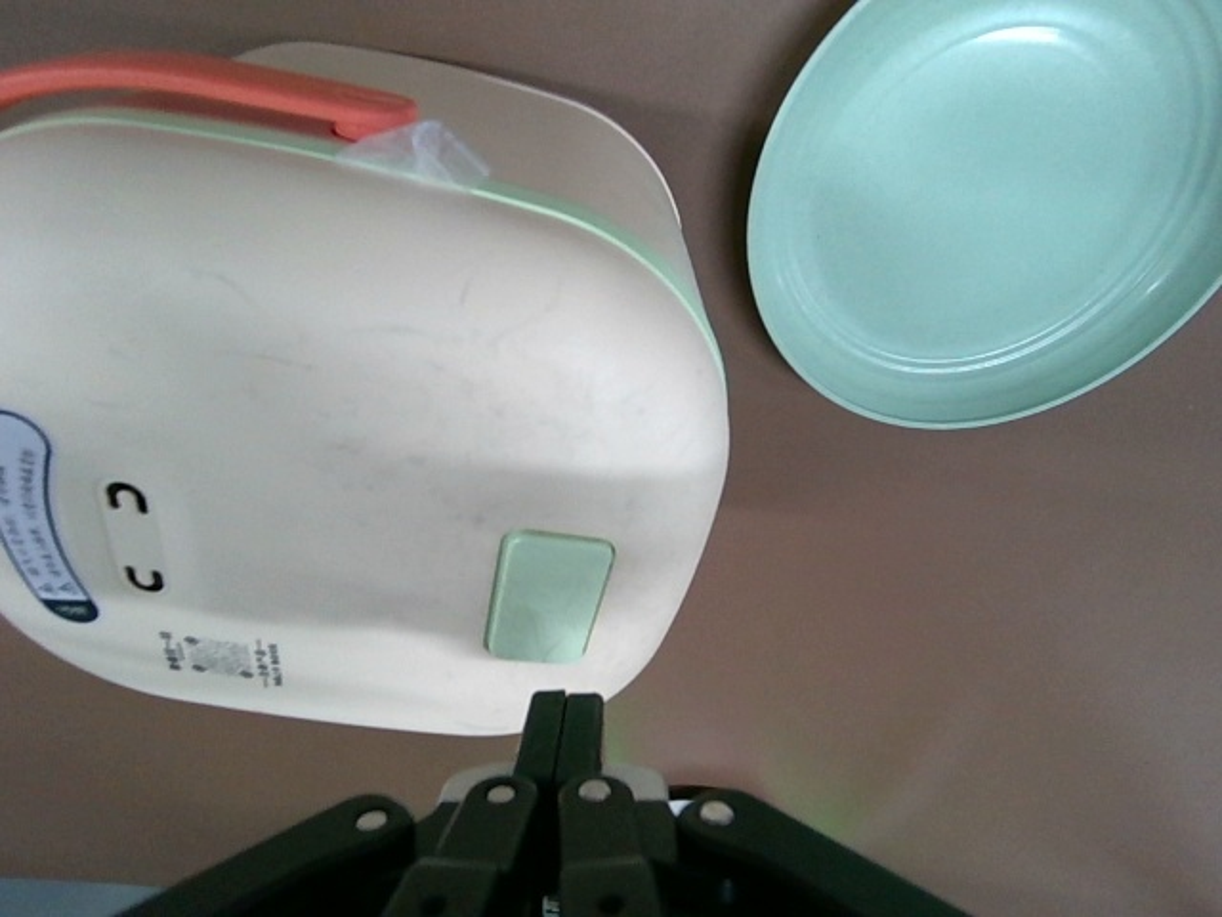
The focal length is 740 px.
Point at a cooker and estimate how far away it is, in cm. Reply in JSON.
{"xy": [325, 423], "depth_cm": 14.6}
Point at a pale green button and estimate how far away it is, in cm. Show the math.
Location: (552, 595)
Edge pixels: (491, 589), (599, 607)
Span in pixels = sqrt((599 - 491)**2 + (607 - 589)**2) = 109 px
Actual span ~ 2.6 cm
Depth = focal length * actual span / span in pixels = 740 * 2.6 / 109 = 17.7 cm
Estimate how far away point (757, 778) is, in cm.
57.0
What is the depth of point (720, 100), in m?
0.280
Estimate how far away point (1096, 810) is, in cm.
59.9
